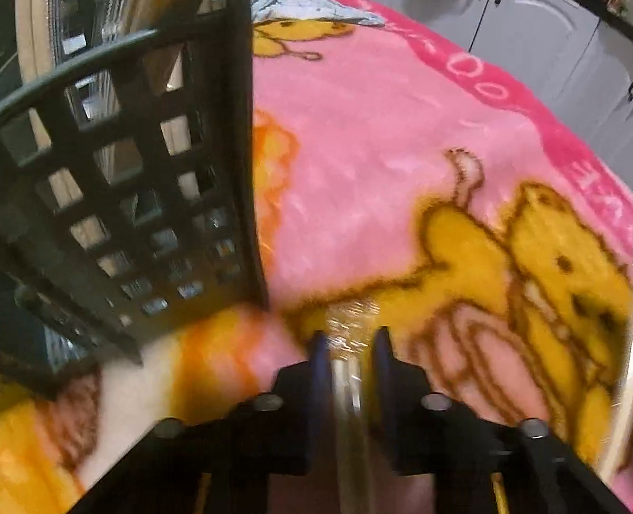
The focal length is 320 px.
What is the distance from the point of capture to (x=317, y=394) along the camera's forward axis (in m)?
0.084

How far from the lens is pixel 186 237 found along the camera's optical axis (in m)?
0.079

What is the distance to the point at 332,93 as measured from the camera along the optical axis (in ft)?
0.675

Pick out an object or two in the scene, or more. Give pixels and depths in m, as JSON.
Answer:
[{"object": "dark slotted utensil caddy", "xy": [126, 205], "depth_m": 0.062}]

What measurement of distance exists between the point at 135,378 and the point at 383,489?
102 mm

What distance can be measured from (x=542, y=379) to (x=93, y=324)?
0.179 meters

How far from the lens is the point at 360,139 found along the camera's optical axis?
0.589ft

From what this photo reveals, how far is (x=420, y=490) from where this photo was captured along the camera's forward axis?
9.2 cm

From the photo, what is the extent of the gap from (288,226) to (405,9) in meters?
1.210

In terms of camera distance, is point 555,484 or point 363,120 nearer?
point 555,484

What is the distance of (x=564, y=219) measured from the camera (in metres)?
0.166

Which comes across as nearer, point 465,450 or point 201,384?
point 465,450

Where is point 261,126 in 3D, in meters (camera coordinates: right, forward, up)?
(-0.034, 0.182, 0.078)

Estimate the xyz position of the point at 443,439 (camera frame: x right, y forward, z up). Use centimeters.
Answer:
(2.8, 6.2, -4.2)

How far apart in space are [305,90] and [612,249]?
24.8 centimetres

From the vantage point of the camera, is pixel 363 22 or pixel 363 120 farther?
pixel 363 22

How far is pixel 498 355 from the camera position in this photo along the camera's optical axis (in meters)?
0.120

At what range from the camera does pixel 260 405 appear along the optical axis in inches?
3.08
